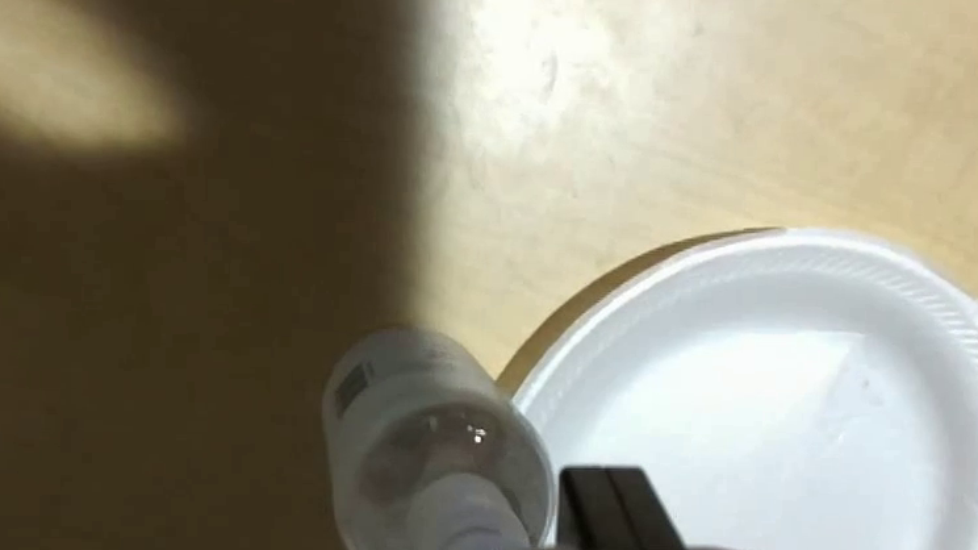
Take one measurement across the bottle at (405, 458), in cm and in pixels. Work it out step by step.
Physical size ≈ 5.5 cm
Edge pixels: (330, 468), (539, 441)
Size in pixels = √((539 − 330)² + (468 − 441)²) = 211 px
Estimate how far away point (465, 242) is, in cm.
32.5
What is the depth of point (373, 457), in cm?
23.8
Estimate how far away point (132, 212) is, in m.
0.306
